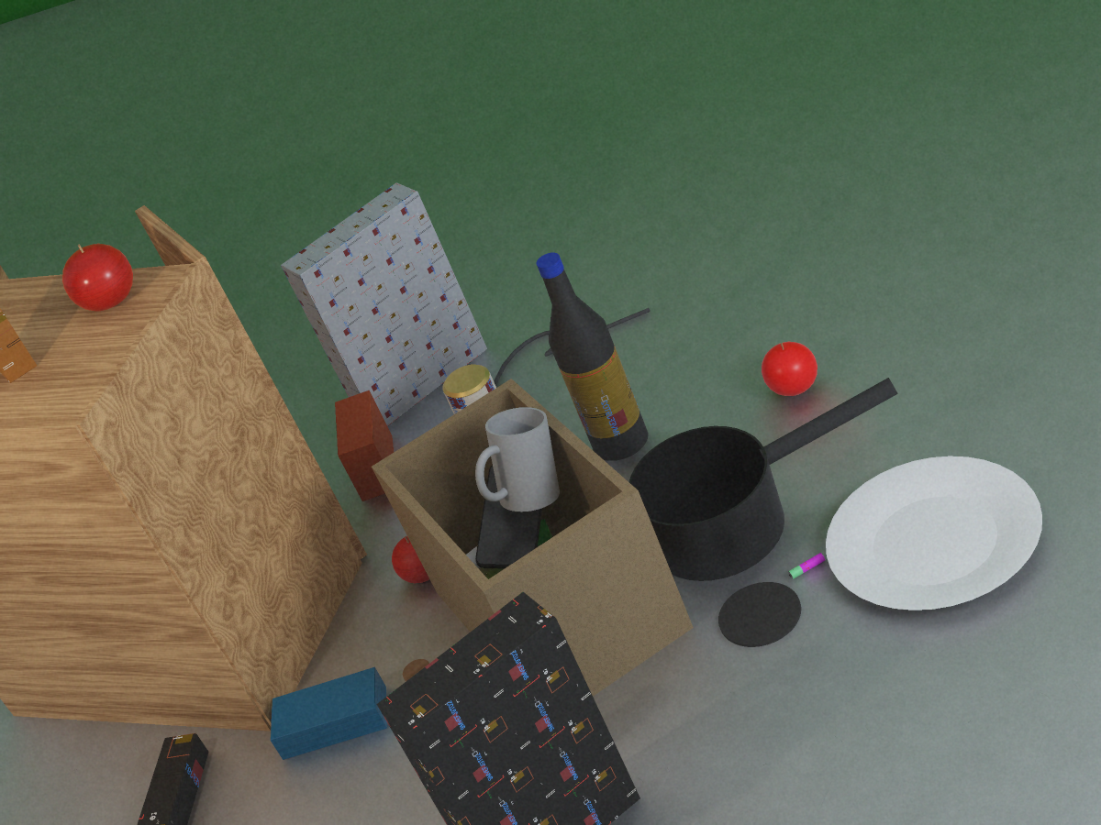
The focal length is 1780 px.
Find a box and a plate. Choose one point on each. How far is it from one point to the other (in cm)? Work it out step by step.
Box: pixel (328, 713), depth ≈ 207.7 cm
Plate: pixel (934, 533), depth ≈ 202.9 cm
Difference in the image plane ≈ 72.9 cm
Depth difference = 207.7 - 202.9 = 4.8 cm
Straight-line distance = √(difference in the image plane² + depth difference²) = √(72.9² + 4.8²) = 73.1 cm
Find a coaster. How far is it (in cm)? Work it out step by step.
Location: (760, 614)
Opposite edges: (719, 627), (799, 601)
Size in the image = √((799 - 719)² + (627 - 601)²) = 84 px
True size ≈ 9.6 cm
Depth = focal length × true size / size in the image = 1780 × 9.6 / 84 = 203.4 cm
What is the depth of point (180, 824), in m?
2.05
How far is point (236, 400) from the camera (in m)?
2.09
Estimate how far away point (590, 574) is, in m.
1.93
